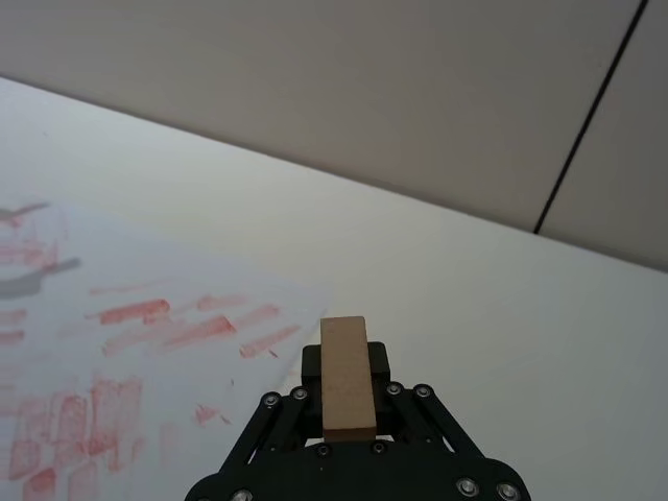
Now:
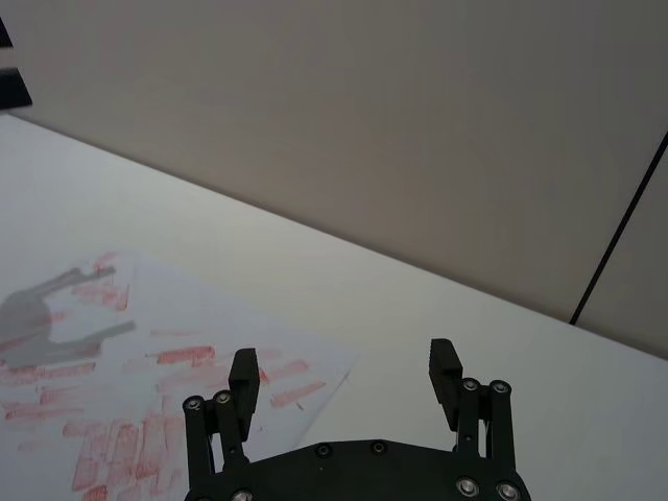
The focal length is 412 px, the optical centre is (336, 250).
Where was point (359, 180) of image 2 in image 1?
[314, 105]
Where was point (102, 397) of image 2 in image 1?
[37, 368]
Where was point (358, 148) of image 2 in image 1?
[310, 68]
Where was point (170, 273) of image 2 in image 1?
[106, 224]
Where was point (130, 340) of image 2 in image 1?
[65, 302]
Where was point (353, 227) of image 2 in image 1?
[310, 159]
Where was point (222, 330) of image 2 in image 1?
[175, 280]
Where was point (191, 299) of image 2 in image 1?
[134, 249]
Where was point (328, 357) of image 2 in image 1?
[298, 298]
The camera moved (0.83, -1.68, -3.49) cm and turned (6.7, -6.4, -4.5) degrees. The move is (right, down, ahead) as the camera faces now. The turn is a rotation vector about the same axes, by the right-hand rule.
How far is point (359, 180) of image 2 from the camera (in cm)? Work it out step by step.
Match in image 1: (314, 105)
Lens distortion: small
Corrected for the turn = (314, 105) rotated by (-6.7, 6.4, 4.5) degrees = (369, 158)
Disparity in y = 158 - 180 = -22 px
Pixels from centre = 158 - 250 = -92 px
Depth = (focal length * move down - pixels from centre * move ahead) / disparity = (412 * (-1.68) - (-92) * (-3.49)) / (-22) = (-692.16 - 321.08) / (-22) = -1013.24 / (-22) = 46.1 cm
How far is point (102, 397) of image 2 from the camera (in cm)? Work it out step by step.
Match in image 1: (37, 368)
Lens distortion: small
Corrected for the turn = (37, 368) rotated by (-6.7, 6.4, 4.5) degrees = (83, 390)
Disparity in x = 83 - 102 = -19 px
Pixels from centre = 83 - 336 = -253 px
Depth = (focal length * move right - pixels from centre * move ahead) / disparity = (412 * 0.83 - (-253) * (-3.49)) / (-19) = (341.96 - 882.97) / (-19) = -541.01 / (-19) = 28.5 cm
